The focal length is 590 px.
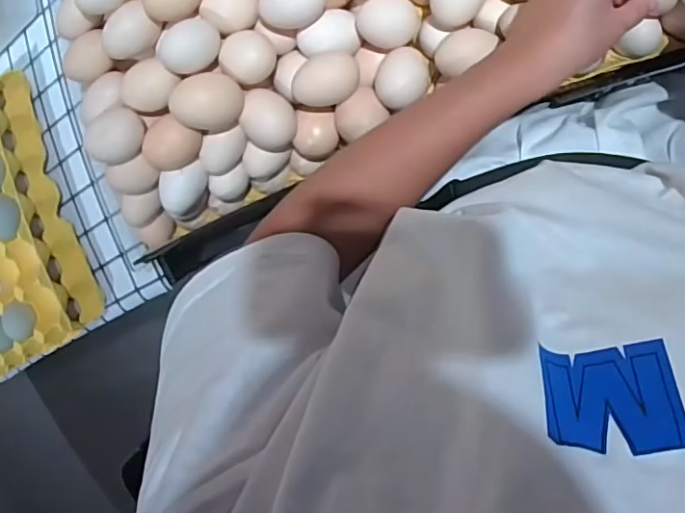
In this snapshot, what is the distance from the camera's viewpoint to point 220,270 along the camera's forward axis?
35.7 centimetres

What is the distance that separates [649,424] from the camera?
17.5cm

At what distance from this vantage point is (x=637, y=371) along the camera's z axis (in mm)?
192

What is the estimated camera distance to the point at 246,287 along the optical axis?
32.1 centimetres

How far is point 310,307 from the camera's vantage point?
12.12 inches

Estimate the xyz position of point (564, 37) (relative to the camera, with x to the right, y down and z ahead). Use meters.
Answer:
(0.128, -0.137, 0.329)

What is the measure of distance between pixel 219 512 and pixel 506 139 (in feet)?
1.01

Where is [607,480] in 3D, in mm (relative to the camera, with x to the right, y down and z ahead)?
(77, 70, 159)

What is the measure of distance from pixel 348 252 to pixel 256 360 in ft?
0.35

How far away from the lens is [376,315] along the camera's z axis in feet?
0.84

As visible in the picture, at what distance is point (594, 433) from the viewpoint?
176mm

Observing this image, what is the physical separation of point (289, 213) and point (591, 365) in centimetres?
21.3

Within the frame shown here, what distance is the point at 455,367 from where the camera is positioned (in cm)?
21.2

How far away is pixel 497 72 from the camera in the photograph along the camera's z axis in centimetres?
34.9

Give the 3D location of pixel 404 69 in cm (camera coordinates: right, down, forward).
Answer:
(4.1, -14.1, 43.6)
